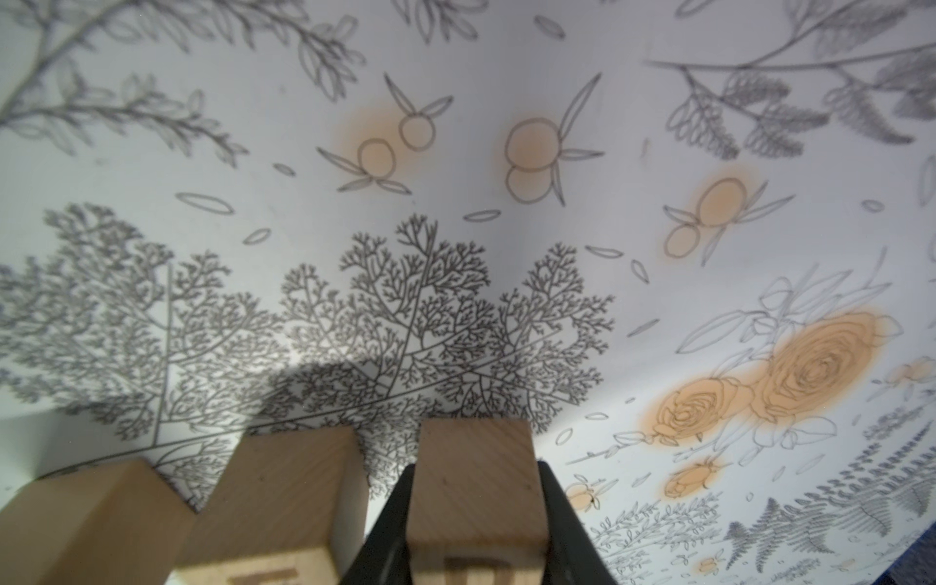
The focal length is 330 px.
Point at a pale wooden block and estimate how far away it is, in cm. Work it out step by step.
Pixel: (476, 522)
Opposite edges: (410, 502), (544, 502)
Size in the image = 544 - 410 = 134 px
True size: about 3.0 cm
Depth = focal length * true size / size in the image = 330 * 3.0 / 134 = 7.4 cm
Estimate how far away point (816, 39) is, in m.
0.062
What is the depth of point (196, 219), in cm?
6.2
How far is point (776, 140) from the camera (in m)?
0.070
